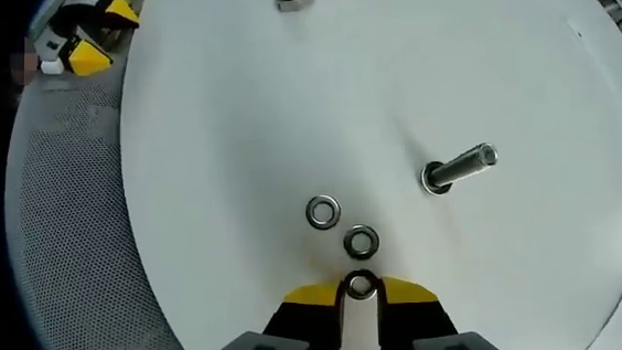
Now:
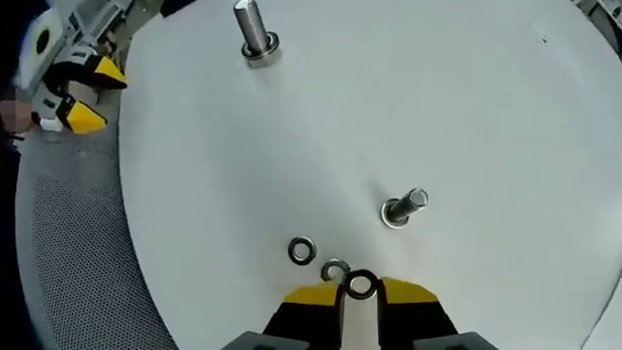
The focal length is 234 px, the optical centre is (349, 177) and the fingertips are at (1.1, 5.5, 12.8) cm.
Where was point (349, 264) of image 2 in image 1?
[377, 232]
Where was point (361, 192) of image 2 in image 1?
[395, 153]
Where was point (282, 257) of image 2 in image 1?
[299, 219]
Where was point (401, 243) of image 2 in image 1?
[437, 215]
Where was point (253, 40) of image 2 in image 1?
out of view
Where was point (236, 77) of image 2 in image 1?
[263, 19]
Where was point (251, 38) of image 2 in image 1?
out of view
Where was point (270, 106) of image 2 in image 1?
[299, 49]
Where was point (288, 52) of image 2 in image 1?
[321, 0]
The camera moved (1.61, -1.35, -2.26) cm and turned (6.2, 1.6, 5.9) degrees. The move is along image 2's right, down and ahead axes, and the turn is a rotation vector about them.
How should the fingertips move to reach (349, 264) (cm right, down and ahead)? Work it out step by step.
Same point in image 1: (377, 232)
Lens distortion: small
Without the rotation = (377, 232) rotated by (-6.2, -1.6, -5.9) degrees = (378, 256)
Shift in x = 378 - 349 = 29 px
Pixels from centre = 378 - 349 = 29 px
Depth = (focal length * move right - pixels from centre * move ahead) / shift = (234 * 1.61 - 29 * (-2.26)) / 29 = (376.74 - (-65.54)) / 29 = 442.28 / 29 = 15.3 cm
Right of the camera: about 0.0 cm
Down from the camera: about 5.9 cm
From the fingertips = (right, down, depth) - fingertips = (0.0, 5.9, 15.3) - (1.1, 5.5, 12.8) = (-1.1, 0.4, 2.5) cm
Is that point where the fingertips would close? no
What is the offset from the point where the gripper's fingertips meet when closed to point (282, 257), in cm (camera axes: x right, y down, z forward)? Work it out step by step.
Same point in image 1: (299, 219)
Lens distortion: too large to triangulate
Estimated depth: about 15.0 cm
Right of the camera: about -4.6 cm
Down from the camera: about 5.5 cm
From the fingertips = (right, down, depth) - fingertips = (-4.6, 5.5, 15.0) - (1.1, 5.5, 12.8) = (-5.7, 0.0, 2.2) cm
Is that point where the fingertips would close? no
